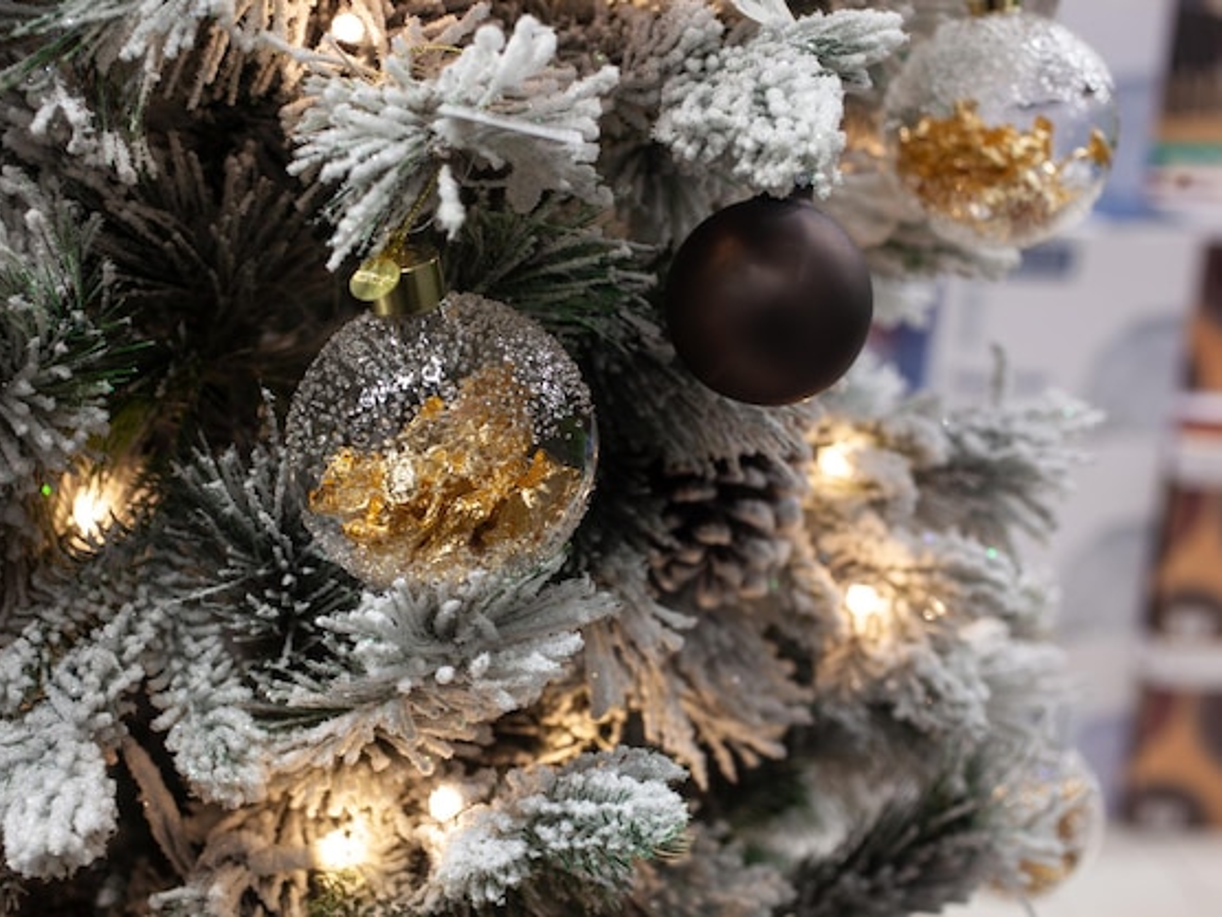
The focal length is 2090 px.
When you look at this picture and think about how far things are from the camera, which would you say is nearer, the pine cone seen at (726, 528) or the gold leaf inside ornament seen at (449, 484)?
gold leaf inside ornament
Estimate the distance from the camera to the dark brown matte bauble seen at (770, 302). Measure in centimeters.
57.8
the depth at the flocked pine branch seen at (429, 667), in centimeters?
55.8
What's the distance from my viewpoint to the clear bauble with gold flakes seen at (440, 438), in centimeters?
54.8
